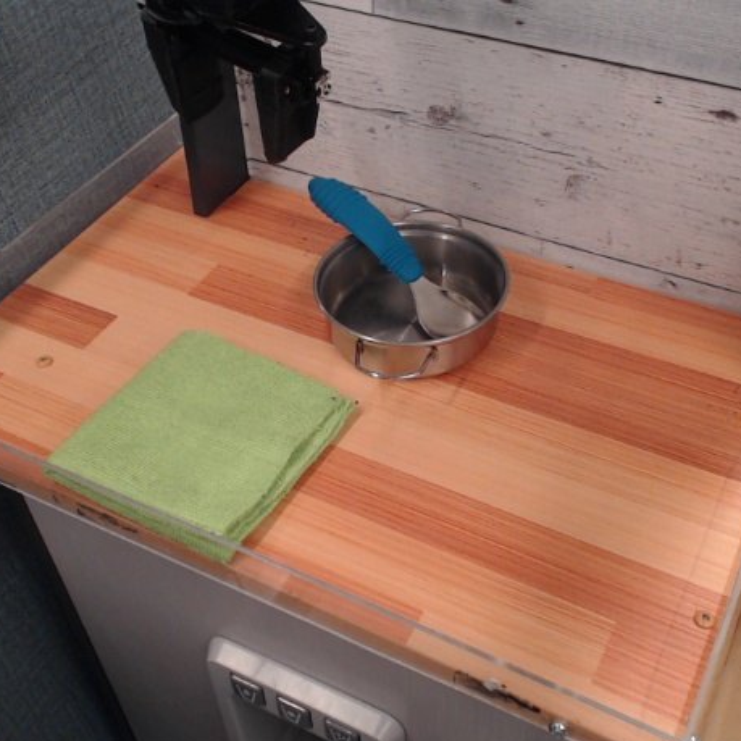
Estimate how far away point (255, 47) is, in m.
0.416
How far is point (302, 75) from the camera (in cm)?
40.3
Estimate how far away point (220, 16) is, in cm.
39.8
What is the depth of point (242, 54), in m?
0.416
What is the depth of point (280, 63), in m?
0.402
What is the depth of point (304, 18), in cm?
39.6
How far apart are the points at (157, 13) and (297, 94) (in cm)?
7.5
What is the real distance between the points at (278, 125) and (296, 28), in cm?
4.3
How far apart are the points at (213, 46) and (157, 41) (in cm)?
2.7
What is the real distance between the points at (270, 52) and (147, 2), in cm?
6.7
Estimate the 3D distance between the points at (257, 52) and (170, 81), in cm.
5.5
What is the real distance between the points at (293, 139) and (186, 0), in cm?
7.3
